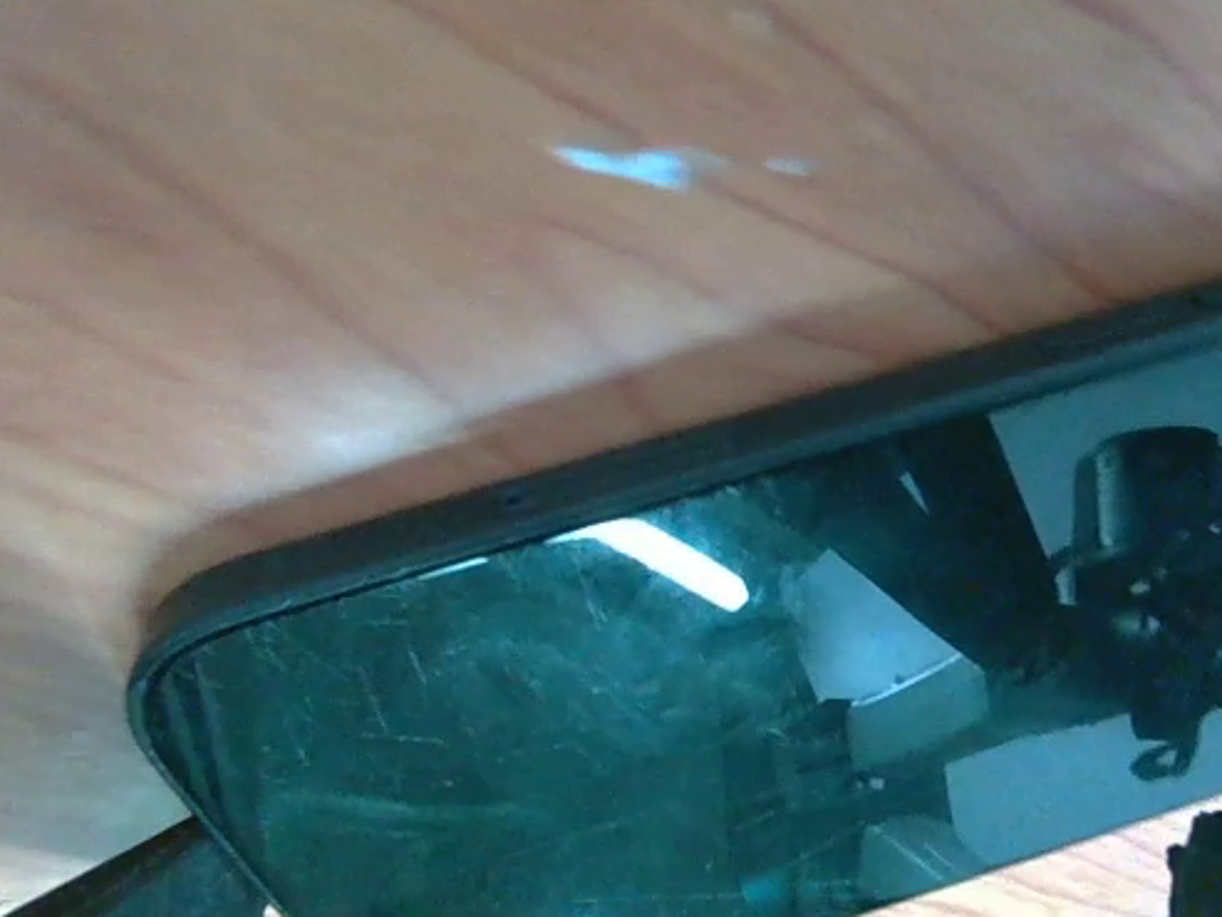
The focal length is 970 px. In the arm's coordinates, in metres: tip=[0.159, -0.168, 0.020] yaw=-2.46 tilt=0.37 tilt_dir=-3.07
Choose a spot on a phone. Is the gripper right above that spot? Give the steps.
Phone: at (576, 734)
Where the gripper would land: (700, 836)
Gap right in the image ≈ -0.010 m
Gap up in the image ≈ 0.017 m
Image right, in the arm's axes = (cos(yaw), sin(yaw)) = (cos(-2.46), sin(-2.46)) = (-0.777, -0.630)
Image up, in the arm's axes = (-sin(yaw), cos(yaw)) = (0.630, -0.777)
Move = gap right · image right + gap up · image up = -0.010 · (-0.777, -0.630) + 0.017 · (0.630, -0.777) = (0.018, -0.007) m
Target = tip + move = (0.159, -0.168) + (0.018, -0.007) = (0.177, -0.175) m
Length of the move = √(0.018² + (-0.007)²) = 0.019 m
Lined up (within 0.02 m)? 0.019 < 0.02, so yes
